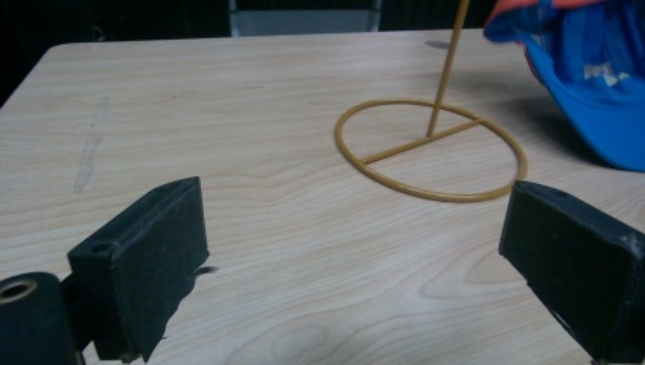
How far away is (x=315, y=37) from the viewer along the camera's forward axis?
53.2 cm

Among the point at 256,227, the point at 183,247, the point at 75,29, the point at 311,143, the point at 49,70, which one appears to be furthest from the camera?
the point at 75,29

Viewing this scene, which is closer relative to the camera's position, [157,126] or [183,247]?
[183,247]

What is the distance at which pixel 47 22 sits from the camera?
1.06 meters

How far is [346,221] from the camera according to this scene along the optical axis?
20.3cm

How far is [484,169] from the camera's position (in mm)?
257

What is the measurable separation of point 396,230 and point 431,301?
4.9 centimetres

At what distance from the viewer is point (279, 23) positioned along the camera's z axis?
5.424 ft

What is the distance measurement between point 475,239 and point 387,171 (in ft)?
0.26

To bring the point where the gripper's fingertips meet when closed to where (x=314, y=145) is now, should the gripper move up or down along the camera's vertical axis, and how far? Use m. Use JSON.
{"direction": "up", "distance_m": 0.037}

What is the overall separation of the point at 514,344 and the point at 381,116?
0.22m

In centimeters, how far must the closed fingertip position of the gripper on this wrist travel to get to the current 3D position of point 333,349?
7.1

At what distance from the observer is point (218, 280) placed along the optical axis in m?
0.16

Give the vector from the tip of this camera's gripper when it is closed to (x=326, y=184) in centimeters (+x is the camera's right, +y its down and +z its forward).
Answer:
(-0.7, -0.5, 11.7)

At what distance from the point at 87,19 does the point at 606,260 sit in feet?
4.79

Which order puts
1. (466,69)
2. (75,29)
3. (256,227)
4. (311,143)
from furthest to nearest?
(75,29) → (466,69) → (311,143) → (256,227)

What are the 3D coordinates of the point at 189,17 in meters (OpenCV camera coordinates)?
(-0.579, -0.726, 1.441)

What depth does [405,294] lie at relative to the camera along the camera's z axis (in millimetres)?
164

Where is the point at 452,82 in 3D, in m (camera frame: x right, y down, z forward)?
(0.162, -0.122, 0.405)

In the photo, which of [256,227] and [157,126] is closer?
[256,227]

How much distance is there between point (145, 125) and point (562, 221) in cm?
29.6

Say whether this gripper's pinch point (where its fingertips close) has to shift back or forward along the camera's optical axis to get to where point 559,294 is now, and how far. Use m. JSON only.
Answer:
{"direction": "back", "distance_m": 0.035}

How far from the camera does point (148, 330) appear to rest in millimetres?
67

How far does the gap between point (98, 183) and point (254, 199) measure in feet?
0.35

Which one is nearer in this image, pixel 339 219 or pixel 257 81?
pixel 339 219

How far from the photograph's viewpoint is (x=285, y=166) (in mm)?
245

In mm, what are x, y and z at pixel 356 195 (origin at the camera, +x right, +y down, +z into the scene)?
(24, 9, 223)
